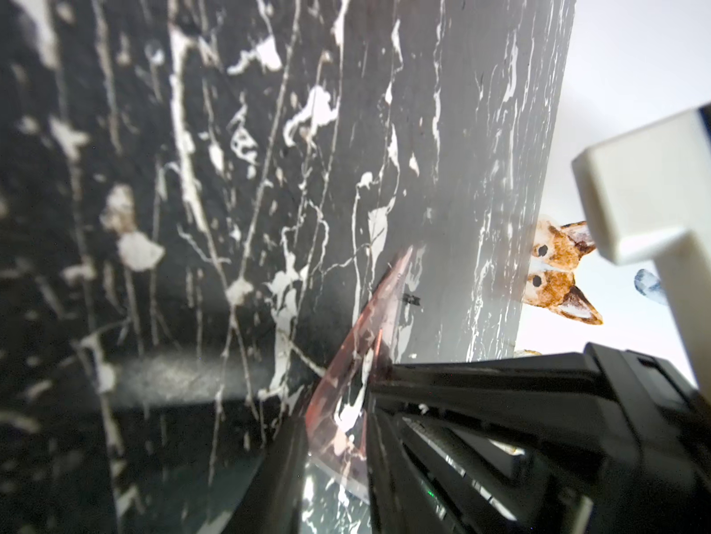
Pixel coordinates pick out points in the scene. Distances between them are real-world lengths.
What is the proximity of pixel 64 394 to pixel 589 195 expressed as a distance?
12.2 cm

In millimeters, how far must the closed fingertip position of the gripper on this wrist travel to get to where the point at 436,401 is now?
40

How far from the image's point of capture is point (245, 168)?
60mm

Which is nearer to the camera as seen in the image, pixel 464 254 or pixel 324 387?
pixel 324 387

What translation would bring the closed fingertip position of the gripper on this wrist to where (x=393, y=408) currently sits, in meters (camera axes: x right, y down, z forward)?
(0.021, 0.006, 0.030)

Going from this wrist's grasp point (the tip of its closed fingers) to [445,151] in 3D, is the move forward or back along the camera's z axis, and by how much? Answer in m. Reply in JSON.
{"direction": "forward", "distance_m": 0.040}

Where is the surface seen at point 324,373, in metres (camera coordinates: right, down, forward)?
(-0.010, 0.031, 0.095)

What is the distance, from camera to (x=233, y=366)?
0.218ft

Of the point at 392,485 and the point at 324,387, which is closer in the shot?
the point at 392,485

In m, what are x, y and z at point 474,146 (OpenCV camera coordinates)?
(0.064, -0.061, 0.164)

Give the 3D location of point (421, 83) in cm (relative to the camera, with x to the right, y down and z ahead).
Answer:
(2.3, -6.2, 10.9)

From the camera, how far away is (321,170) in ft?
0.25

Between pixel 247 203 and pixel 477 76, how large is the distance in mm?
142

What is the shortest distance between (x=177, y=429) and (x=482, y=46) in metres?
0.19

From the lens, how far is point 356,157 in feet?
0.29

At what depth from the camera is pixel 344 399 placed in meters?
0.11

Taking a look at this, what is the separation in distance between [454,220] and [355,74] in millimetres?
98

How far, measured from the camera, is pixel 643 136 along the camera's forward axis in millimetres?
77

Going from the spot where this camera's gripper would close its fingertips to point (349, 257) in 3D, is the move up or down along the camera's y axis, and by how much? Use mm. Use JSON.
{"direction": "up", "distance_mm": 52}

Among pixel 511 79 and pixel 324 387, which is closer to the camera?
pixel 324 387

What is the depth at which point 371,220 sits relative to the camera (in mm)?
99

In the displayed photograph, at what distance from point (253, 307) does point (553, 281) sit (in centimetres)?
52.9

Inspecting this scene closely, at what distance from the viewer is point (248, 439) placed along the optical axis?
0.07 m

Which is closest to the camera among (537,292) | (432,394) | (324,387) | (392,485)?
(392,485)

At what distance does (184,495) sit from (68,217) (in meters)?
0.06

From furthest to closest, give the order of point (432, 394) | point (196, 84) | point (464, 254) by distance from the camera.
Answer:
point (464, 254) → point (432, 394) → point (196, 84)

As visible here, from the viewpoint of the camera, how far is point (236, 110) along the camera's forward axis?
5.6 centimetres
